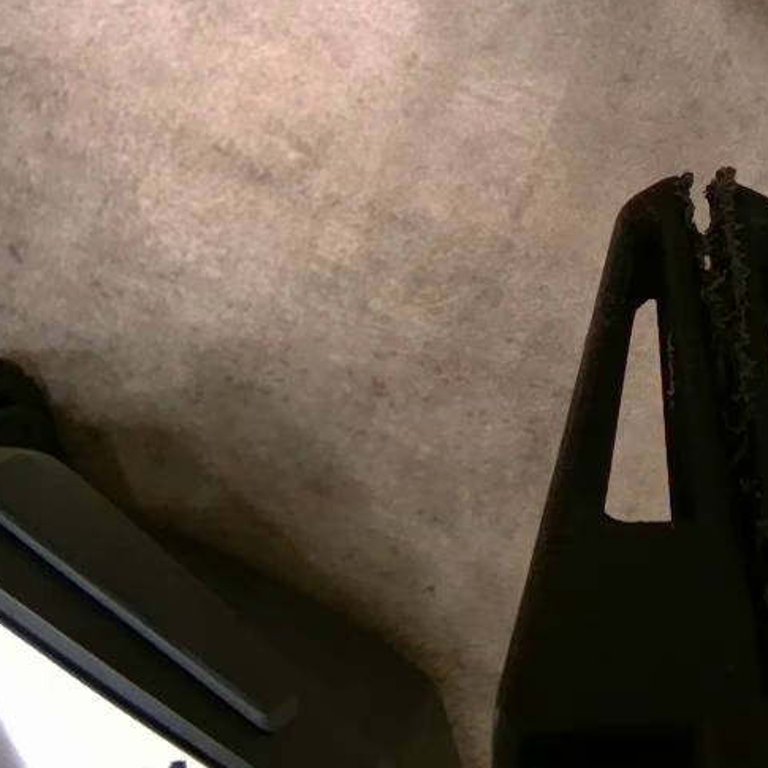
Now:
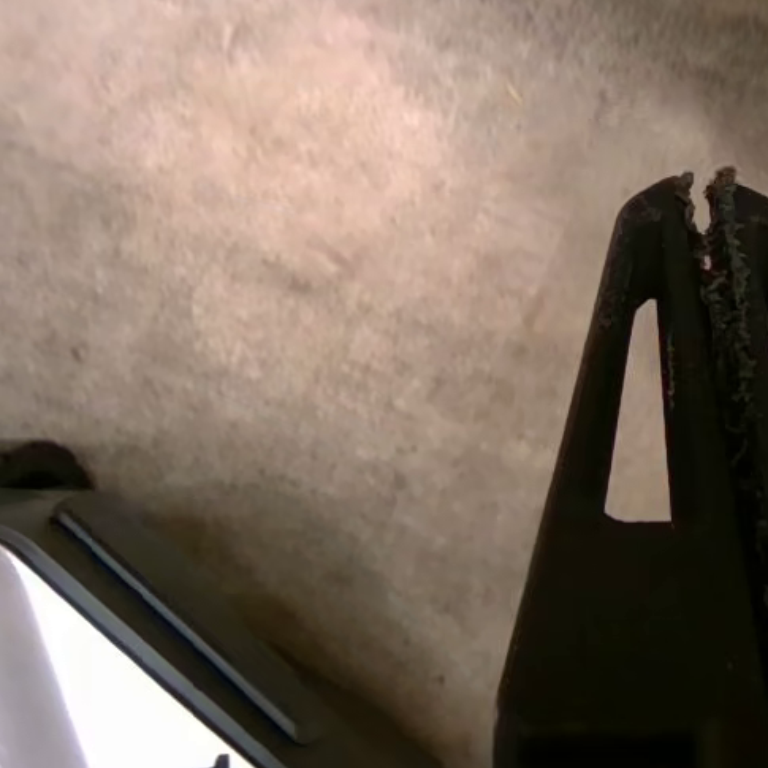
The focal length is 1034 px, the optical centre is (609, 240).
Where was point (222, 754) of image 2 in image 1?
[177, 760]
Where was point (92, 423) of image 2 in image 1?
[39, 327]
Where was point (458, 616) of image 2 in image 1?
[447, 526]
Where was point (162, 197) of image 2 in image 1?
[95, 73]
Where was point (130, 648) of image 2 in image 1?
[63, 649]
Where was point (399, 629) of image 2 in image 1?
[384, 540]
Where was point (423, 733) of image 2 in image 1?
[413, 643]
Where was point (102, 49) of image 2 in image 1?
out of view
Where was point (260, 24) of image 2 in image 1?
out of view
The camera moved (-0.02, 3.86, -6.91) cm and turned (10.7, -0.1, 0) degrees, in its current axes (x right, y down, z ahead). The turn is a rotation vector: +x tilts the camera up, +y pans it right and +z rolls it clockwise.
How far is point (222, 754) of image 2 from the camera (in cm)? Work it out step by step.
Match in image 1: (177, 760)
Lens distortion: too large to triangulate
Depth ≈ 34.5 cm
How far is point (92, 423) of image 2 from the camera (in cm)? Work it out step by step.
Match in image 1: (39, 327)
Lens distortion: small
Corrected for the turn = (39, 327) rotated by (-10.7, 0.1, 0) degrees = (22, 527)
Disparity in y = 527 - 423 = 104 px
Pixels from centre = 527 - 240 = 287 px
Depth = (focal length * move down - pixels from centre * move ahead) / disparity = (1034 * 3.86 - 287 * (-6.91)) / 104 = (3991.24 - (-1983.17)) / 104 = 5974.41 / 104 = 57.4 cm
